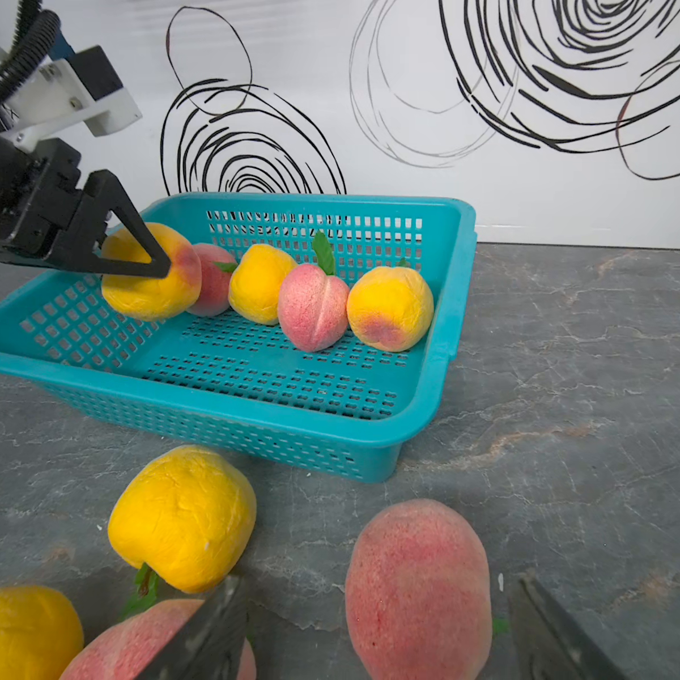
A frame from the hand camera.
1. To centre the yellow-orange toy peach near (143, 298) in the photo, should the camera be panned right or left?
left
2. In the camera image, if the gripper moves a little to the left, is it moving toward or away from the pink peach near (313, 293)?
toward
3. If a spotlight crossed the photo starting at the left edge, would it light the yellow-orange toy peach near (143, 298) after or before lighting the centre?
before
